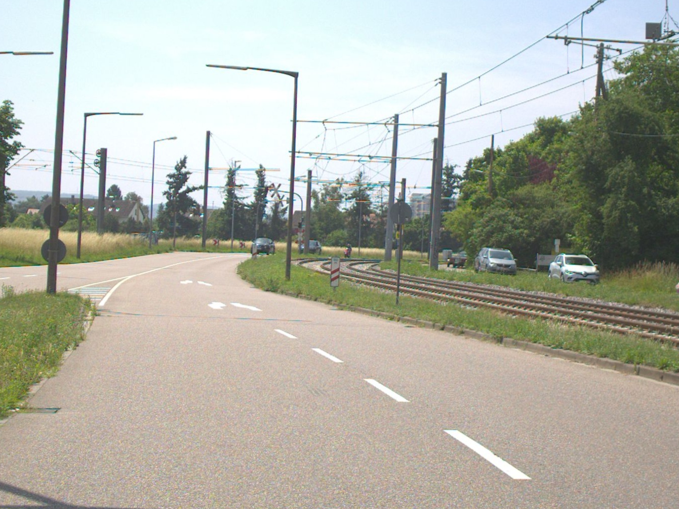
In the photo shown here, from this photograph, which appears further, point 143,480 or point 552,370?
point 552,370

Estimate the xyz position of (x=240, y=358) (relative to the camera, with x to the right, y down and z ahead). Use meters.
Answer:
(-1.32, 1.38, 23.07)

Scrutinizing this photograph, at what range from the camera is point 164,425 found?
576 inches

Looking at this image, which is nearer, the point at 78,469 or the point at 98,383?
the point at 78,469

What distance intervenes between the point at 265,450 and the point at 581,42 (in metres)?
24.5

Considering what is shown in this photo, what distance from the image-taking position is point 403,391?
60.7 feet

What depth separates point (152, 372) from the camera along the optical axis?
20.4 meters

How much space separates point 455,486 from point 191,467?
74.5 inches

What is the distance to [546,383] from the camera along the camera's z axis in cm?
2049

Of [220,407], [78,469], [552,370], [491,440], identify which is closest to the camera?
[78,469]

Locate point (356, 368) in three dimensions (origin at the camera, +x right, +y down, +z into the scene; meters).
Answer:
(0.21, 1.42, 21.67)

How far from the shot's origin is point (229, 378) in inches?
776

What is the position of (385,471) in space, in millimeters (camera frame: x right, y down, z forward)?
(307, 1460, 11741)

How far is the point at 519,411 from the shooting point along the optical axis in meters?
16.6

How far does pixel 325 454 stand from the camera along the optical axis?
12.8 meters

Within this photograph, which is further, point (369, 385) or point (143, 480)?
point (369, 385)

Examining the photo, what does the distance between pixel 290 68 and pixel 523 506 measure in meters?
61.2

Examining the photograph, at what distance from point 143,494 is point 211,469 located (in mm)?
1337

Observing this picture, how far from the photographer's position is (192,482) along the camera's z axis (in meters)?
11.1

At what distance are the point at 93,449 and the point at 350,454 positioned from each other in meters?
1.90

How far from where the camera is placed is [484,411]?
54.2 feet

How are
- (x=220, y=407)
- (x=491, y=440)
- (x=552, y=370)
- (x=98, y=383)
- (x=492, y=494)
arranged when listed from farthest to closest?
(x=552, y=370) > (x=98, y=383) > (x=220, y=407) > (x=491, y=440) > (x=492, y=494)

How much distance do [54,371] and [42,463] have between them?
7.48 m
